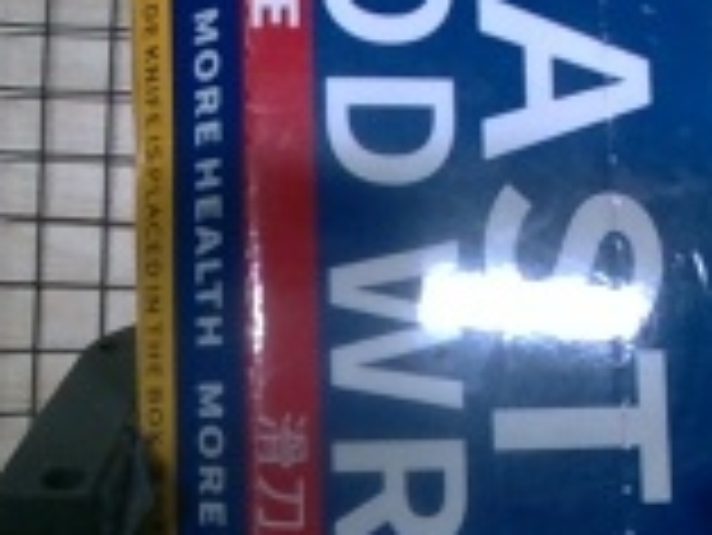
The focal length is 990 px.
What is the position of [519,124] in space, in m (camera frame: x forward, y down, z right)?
(0.077, -0.011, 0.013)

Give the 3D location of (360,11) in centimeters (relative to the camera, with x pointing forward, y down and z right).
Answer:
(7.7, -1.9, 0.0)

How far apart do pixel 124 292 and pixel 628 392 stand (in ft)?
0.469

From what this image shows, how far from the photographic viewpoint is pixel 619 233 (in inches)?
3.05

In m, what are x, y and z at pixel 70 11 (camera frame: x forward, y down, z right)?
(0.202, -0.052, -0.058)

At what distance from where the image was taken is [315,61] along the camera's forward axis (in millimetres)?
75

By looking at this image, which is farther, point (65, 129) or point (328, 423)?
point (65, 129)

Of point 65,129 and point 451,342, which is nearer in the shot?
point 451,342

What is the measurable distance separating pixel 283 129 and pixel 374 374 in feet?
0.064

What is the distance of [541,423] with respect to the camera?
74mm

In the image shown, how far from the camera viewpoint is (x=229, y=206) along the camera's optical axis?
0.074m

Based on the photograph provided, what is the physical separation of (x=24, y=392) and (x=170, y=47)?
0.139 meters

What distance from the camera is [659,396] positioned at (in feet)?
0.250

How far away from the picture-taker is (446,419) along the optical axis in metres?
0.073

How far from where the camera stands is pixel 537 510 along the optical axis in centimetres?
7.3

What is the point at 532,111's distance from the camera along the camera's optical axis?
0.255 ft

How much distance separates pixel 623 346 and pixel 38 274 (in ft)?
0.492

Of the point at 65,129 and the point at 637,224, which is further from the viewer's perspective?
the point at 65,129

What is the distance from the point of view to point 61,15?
0.663 feet
